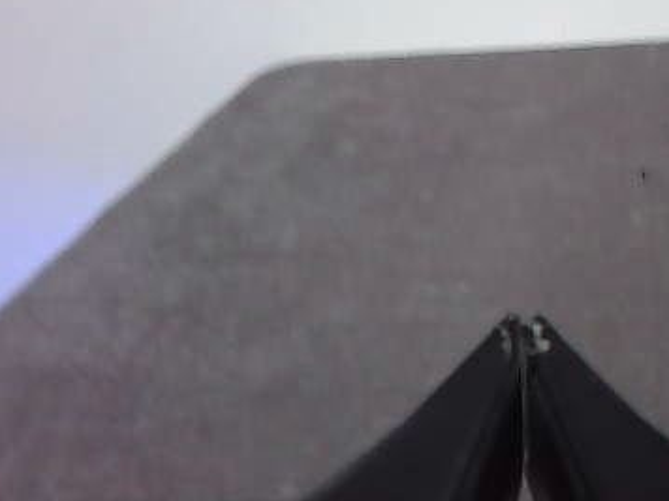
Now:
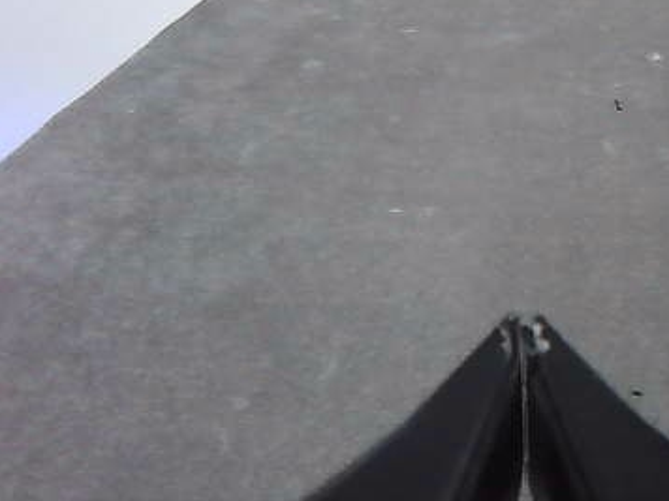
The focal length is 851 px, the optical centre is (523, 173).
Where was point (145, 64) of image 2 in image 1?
[188, 152]
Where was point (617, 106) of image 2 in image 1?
[643, 175]
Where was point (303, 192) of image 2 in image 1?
[342, 274]
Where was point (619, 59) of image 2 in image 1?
[643, 128]
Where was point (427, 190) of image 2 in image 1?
[461, 268]
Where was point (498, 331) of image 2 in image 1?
on the gripper
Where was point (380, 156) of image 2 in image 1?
[414, 235]
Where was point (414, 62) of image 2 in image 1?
[444, 140]
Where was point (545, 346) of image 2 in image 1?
on the gripper
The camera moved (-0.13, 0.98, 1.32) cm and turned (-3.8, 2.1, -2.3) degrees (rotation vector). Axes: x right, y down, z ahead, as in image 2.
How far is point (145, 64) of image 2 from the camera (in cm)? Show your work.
Match in image 1: (188, 152)
Lens distortion: small
Without the rotation = (188, 152) rotated by (3.8, -2.1, 2.3) degrees = (152, 80)
Disparity in y = 80 - 64 = 16 px
Pixels from centre = 80 - 173 = -93 px
Depth = (focal length * move down - pixels from centre * move ahead) / disparity = (851 * 0.98 - (-93) * 1.32) / 16 = (833.98 - (-122.76)) / 16 = 956.74 / 16 = 59.8 cm
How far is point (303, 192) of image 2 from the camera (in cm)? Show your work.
Match in image 1: (342, 274)
Lens distortion: small
Without the rotation = (342, 274) rotated by (3.8, -2.1, 2.3) degrees = (307, 210)
Disparity in y = 210 - 192 = 18 px
Pixels from centre = 210 - 173 = 37 px
Depth = (focal length * move down - pixels from centre * move ahead) / disparity = (851 * 0.98 - 37 * 1.32) / 18 = (833.98 - 48.84) / 18 = 785.14 / 18 = 43.6 cm
